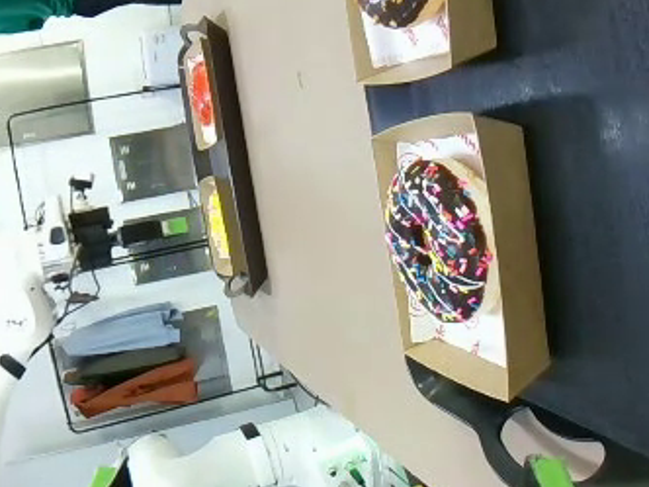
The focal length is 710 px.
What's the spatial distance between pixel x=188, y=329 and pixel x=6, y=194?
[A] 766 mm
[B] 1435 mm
[B]
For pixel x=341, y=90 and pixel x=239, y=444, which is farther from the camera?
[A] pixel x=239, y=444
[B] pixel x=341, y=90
[A]
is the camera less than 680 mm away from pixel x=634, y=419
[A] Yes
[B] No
[A]
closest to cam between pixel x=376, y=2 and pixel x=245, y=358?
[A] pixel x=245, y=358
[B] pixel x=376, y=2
[B]
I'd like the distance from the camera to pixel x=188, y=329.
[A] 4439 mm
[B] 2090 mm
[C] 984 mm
[A]
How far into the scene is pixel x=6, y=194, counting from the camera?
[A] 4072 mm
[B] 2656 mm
[A]
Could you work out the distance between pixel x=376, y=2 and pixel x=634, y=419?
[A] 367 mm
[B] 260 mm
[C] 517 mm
[B]
